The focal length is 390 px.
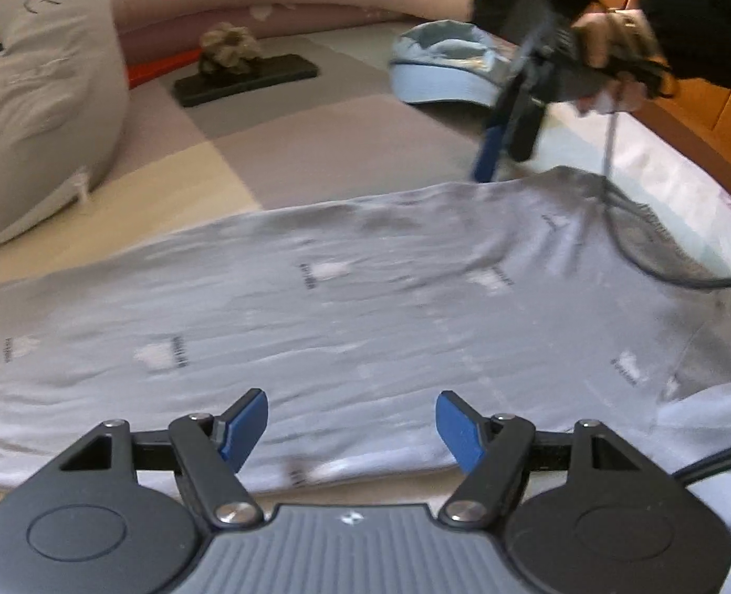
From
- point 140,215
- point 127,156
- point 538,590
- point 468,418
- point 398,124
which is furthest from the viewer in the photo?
point 398,124

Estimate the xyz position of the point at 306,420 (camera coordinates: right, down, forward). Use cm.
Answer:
(-2.7, 5.6, 17.0)

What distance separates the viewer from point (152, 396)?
0.542 ft

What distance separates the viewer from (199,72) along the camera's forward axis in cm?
35.9

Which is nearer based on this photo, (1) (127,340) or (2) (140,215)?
(1) (127,340)

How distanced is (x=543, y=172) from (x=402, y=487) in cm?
30.3

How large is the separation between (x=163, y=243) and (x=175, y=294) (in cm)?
4.2

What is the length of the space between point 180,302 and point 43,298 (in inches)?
4.01

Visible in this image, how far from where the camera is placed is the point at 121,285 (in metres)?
0.20

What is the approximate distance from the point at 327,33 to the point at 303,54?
121 millimetres

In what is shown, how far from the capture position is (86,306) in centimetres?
18.8

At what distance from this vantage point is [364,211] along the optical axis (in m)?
0.26

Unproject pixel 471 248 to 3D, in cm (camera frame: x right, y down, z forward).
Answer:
(6.9, -3.2, 24.9)

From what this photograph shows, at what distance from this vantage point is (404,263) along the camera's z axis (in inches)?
9.20

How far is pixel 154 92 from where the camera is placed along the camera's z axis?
1.164 ft

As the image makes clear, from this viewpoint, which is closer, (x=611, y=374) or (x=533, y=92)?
(x=611, y=374)

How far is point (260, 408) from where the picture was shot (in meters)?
0.13

